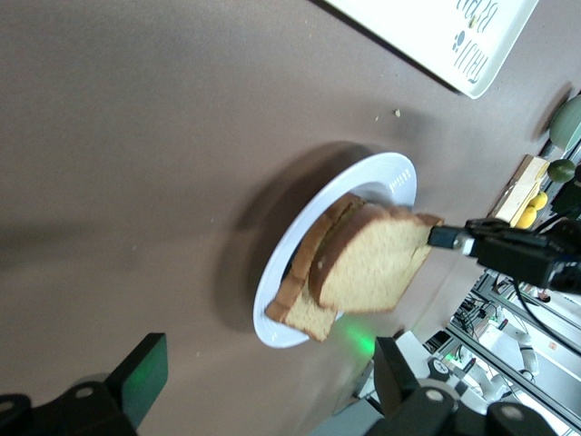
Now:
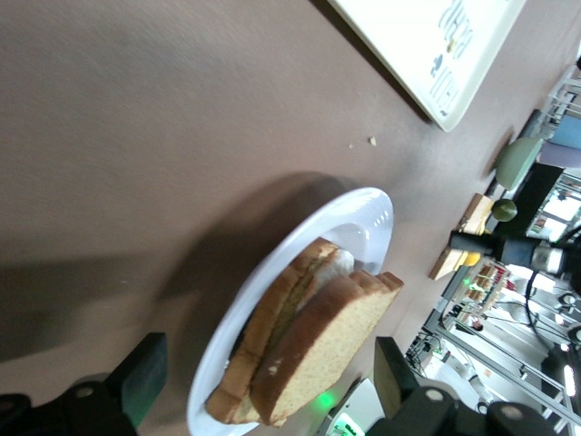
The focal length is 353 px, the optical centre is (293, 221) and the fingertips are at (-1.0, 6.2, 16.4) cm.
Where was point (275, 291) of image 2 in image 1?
[314, 233]
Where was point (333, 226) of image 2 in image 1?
[360, 184]
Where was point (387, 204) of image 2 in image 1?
[408, 166]
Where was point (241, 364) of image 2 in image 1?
[289, 285]
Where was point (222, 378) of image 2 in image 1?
[276, 294]
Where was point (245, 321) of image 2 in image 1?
[291, 255]
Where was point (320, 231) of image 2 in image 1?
[349, 187]
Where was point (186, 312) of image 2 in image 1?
[250, 246]
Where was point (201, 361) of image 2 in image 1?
[261, 280]
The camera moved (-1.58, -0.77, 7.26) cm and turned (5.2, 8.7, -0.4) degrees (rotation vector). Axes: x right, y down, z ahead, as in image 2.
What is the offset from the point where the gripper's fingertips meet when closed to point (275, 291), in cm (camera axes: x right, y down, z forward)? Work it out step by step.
Match in image 1: (314, 233)
Lens distortion: small
Corrected for the turn = (314, 233) rotated by (-5.2, -8.7, 0.4) degrees = (260, 265)
Parallax in y = 265 - 291 = -26 px
Pixels from centre = 265 - 221 = 44 px
Depth = (focal length * move down - pixels from centre * move ahead) / parallax = (353 * (-0.77) - 44 * 7.26) / (-26) = (-271.81 - 319.44) / (-26) = -591.25 / (-26) = 22.7 cm
Right of the camera = (x - centre x) * depth / focal length = (275 - 293) * 22.7 / 353 = -1.2 cm
Down from the camera = (y - centre y) * depth / focal length = (291 - 221) * 22.7 / 353 = 4.5 cm
From the fingertips = (right, down, depth) - fingertips = (-1.2, 4.5, 22.7) - (-1.0, 6.2, 16.4) = (-0.2, -1.7, 6.3) cm
Between the fingers? no
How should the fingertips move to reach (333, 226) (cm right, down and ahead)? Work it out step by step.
Match in image 1: (360, 184)
Lens distortion: small
Corrected for the turn = (360, 184) rotated by (-5.2, -8.7, 0.4) degrees = (306, 217)
Parallax in x = 306 - 333 = -27 px
Pixels from centre = 306 - 293 = 13 px
Depth = (focal length * move right - pixels from centre * move ahead) / parallax = (353 * (-1.58) - 13 * 7.26) / (-27) = (-557.74 - 94.38) / (-27) = -652.12 / (-27) = 24.2 cm
Right of the camera = (x - centre x) * depth / focal length = (333 - 293) * 24.2 / 353 = 2.7 cm
Down from the camera = (y - centre y) * depth / focal length = (226 - 221) * 24.2 / 353 = 0.3 cm
From the fingertips = (right, down, depth) - fingertips = (2.7, 0.3, 24.2) - (-1.0, 6.2, 16.4) = (3.7, -5.9, 7.8) cm
Between the fingers? no
